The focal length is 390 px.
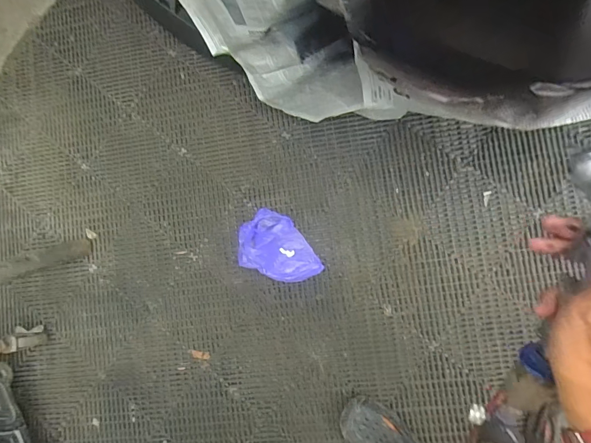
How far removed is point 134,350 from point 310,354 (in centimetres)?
46.2

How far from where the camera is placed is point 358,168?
0.997m

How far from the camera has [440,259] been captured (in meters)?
0.969

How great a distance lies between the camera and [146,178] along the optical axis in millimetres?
1014

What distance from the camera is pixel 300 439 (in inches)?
37.32

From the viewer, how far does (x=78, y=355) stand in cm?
98.8

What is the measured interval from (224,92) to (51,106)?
0.500 meters

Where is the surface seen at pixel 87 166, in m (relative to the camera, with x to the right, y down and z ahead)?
(-0.576, -0.153, 1.023)

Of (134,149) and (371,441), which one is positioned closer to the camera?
(371,441)

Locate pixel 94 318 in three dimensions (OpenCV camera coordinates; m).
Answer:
(-0.540, 0.260, 0.995)

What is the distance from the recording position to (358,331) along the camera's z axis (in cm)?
97.5

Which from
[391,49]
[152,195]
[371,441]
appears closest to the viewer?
[391,49]

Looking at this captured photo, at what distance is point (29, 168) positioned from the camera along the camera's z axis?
101.2 cm

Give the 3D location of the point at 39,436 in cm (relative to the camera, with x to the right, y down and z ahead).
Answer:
(-67.3, 56.7, 95.9)

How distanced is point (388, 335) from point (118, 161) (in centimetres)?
84.2

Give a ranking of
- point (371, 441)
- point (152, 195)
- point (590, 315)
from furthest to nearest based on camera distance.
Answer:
point (152, 195), point (371, 441), point (590, 315)

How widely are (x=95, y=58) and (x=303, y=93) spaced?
0.647 metres

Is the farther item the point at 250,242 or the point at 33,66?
the point at 33,66

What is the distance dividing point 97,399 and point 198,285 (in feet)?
1.323

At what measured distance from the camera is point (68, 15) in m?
1.043

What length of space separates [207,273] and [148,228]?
20.2cm

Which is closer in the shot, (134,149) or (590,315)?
(590,315)

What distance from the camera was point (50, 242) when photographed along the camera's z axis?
1.006m
